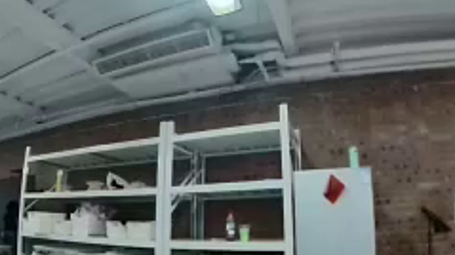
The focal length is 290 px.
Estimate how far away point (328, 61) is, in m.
2.37
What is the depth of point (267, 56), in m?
2.42
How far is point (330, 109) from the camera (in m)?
2.63
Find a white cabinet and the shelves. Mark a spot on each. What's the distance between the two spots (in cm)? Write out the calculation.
White cabinet: pixel (334, 235), depth: about 183.4 cm
Shelves: pixel (164, 223), depth: about 215.8 cm
Difference across the image: about 121.0 cm
Depth difference = 215.8 - 183.4 = 32.4 cm
Total distance = sqrt(difference across the image^2 + depth difference^2) = sqrt(121.0^2 + 32.4^2) = 125.3 cm
